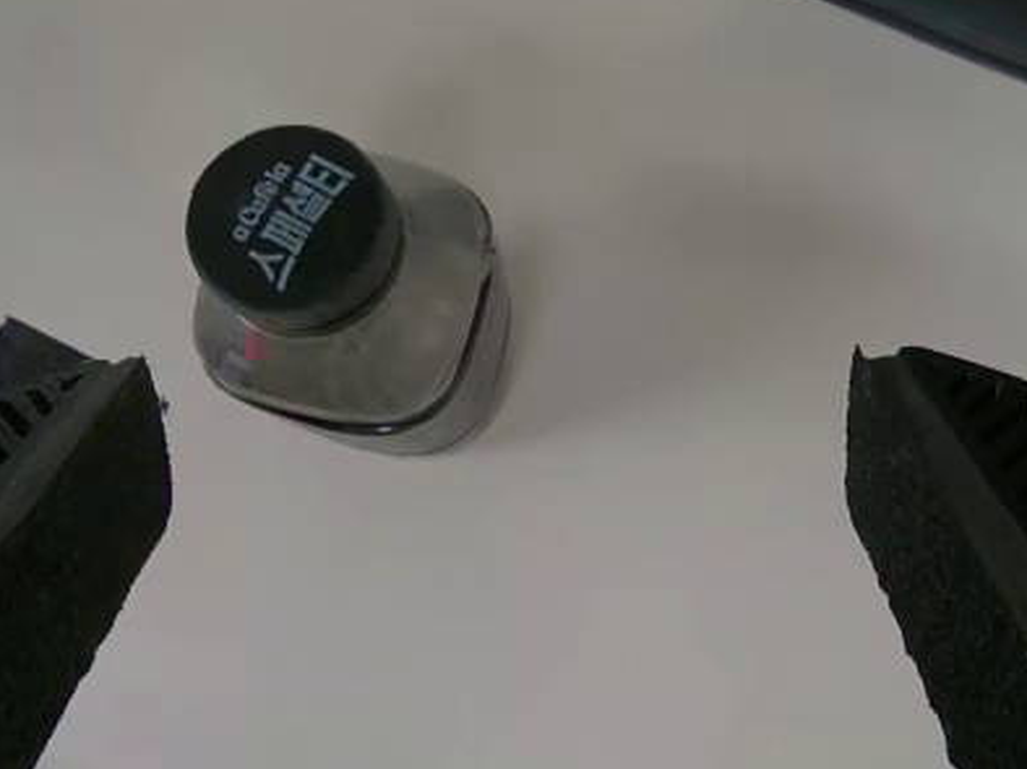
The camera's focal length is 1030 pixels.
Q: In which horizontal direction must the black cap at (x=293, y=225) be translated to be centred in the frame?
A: right
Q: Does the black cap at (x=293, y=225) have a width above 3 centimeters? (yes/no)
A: Yes
